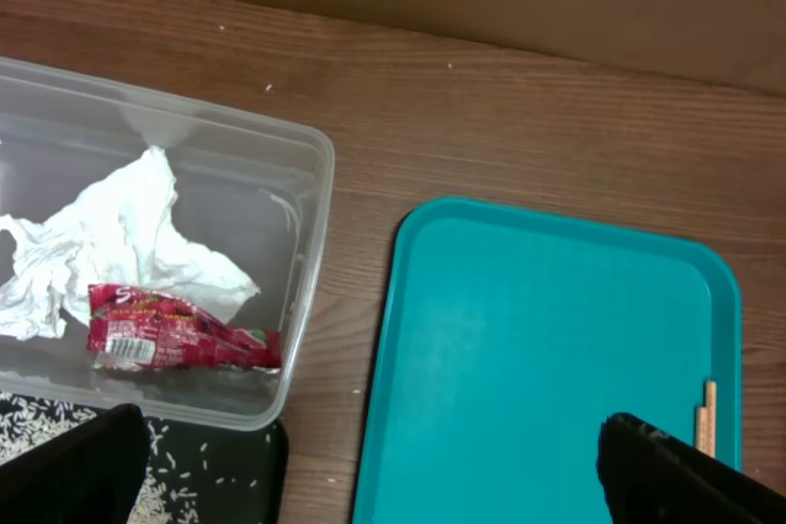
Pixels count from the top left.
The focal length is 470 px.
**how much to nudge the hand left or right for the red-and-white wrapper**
6.1 inches left

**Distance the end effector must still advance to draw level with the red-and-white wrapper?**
7.9 inches

